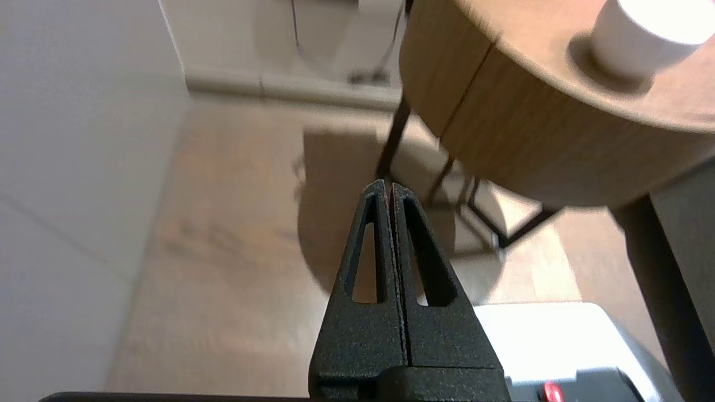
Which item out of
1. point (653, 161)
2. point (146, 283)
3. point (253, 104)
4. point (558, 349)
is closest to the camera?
point (653, 161)

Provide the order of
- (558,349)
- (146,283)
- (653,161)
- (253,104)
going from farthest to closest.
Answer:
(253,104)
(146,283)
(558,349)
(653,161)

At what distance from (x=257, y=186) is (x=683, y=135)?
34.06 inches

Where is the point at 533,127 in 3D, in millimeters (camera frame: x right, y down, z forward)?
(173, -78, 357)

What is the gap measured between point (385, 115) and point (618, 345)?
84.0cm

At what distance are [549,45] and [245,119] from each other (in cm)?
92.2

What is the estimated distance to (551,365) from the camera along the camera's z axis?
55.7 cm

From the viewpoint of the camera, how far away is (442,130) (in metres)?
0.449

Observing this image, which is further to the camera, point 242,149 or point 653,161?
point 242,149

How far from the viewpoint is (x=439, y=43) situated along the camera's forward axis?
1.289 feet

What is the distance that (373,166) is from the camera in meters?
1.053

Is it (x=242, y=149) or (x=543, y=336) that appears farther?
(x=242, y=149)

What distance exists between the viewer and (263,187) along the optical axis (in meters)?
0.979

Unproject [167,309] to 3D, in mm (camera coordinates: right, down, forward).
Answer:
(-418, 228, 795)

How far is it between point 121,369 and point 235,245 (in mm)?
338

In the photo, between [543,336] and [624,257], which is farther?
[624,257]

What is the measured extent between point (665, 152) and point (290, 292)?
0.731m

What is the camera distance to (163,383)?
0.741 m

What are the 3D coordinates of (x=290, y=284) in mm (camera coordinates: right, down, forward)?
(-160, 187, 866)

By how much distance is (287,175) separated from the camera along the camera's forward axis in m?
1.008

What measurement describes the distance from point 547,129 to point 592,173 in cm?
7.9

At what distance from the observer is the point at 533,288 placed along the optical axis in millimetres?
928

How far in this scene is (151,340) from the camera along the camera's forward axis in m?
0.767
